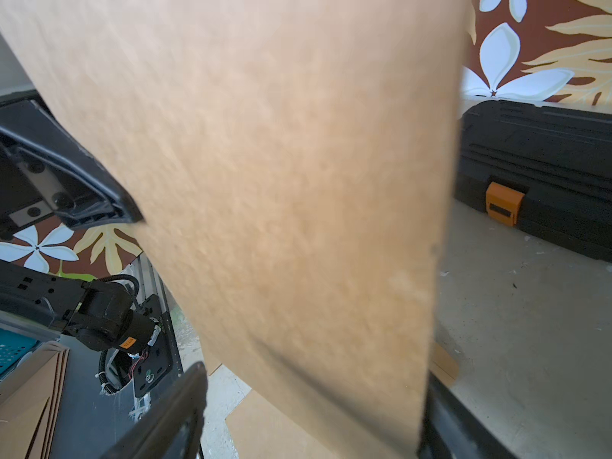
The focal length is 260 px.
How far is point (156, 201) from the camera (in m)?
0.11
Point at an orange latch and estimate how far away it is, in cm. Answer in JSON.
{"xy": [503, 198], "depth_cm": 30.6}
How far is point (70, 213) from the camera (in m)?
0.15
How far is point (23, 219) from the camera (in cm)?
15.3
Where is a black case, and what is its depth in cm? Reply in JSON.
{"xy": [590, 165], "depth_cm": 27.1}
